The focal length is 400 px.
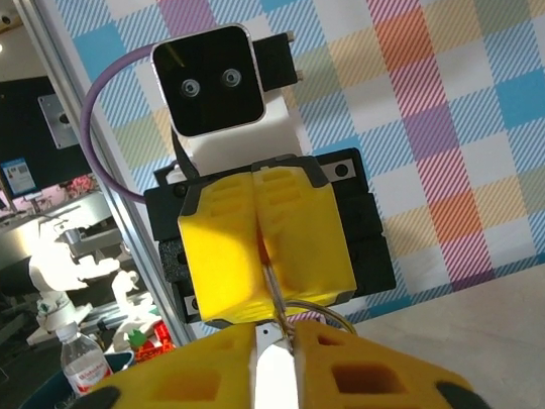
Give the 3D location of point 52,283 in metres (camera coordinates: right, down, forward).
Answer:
(-0.608, 0.218, 1.090)

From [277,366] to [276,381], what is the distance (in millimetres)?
17

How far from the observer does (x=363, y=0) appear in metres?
0.678

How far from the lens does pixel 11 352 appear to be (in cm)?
365.3

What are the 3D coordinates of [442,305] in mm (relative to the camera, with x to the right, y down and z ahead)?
(310, 184, 727)

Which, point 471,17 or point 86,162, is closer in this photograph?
point 471,17

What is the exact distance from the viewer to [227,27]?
0.159 metres

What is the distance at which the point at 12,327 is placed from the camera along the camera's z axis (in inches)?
150.90

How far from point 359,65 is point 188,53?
1.993 ft

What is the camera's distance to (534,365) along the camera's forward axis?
0.534 meters

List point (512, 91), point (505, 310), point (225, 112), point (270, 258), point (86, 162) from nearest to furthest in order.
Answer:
point (270, 258) < point (225, 112) < point (505, 310) < point (512, 91) < point (86, 162)

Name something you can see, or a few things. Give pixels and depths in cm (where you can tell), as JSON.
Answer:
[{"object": "key", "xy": [271, 289], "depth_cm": 9.9}, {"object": "keyring", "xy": [274, 375]}]

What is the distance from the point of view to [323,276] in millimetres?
109

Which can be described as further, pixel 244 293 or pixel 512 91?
pixel 512 91

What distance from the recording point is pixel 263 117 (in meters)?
0.183

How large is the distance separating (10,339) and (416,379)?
486.0 cm

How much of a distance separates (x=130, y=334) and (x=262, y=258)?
994 millimetres

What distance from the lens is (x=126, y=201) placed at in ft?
2.525
